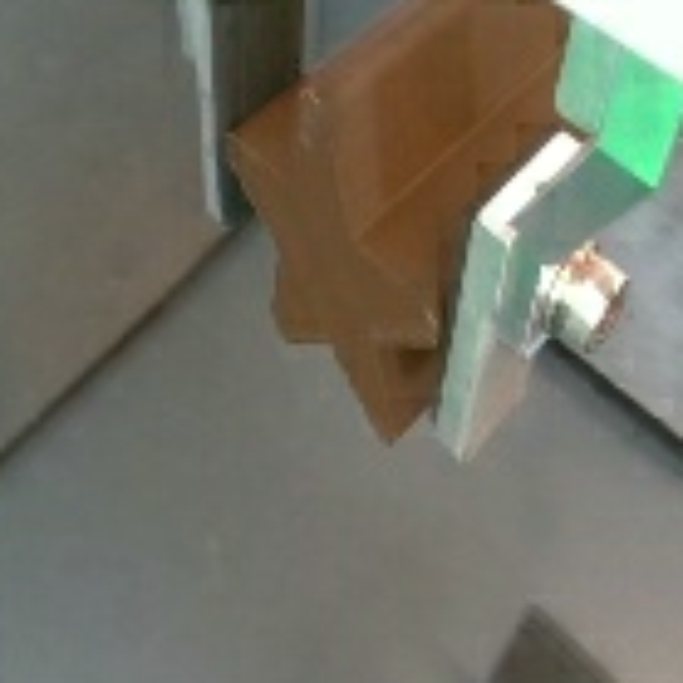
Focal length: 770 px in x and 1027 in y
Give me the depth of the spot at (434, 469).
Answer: The distance from the camera to the spot at (434, 469) is 357 millimeters.
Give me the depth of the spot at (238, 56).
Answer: The distance from the camera to the spot at (238, 56) is 145 millimeters.
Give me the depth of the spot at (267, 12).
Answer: The distance from the camera to the spot at (267, 12) is 145 millimeters.
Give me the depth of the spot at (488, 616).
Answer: The distance from the camera to the spot at (488, 616) is 324 millimeters.
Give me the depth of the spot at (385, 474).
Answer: The distance from the camera to the spot at (385, 474) is 352 millimeters.
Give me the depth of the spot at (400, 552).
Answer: The distance from the camera to the spot at (400, 552) is 334 millimeters.
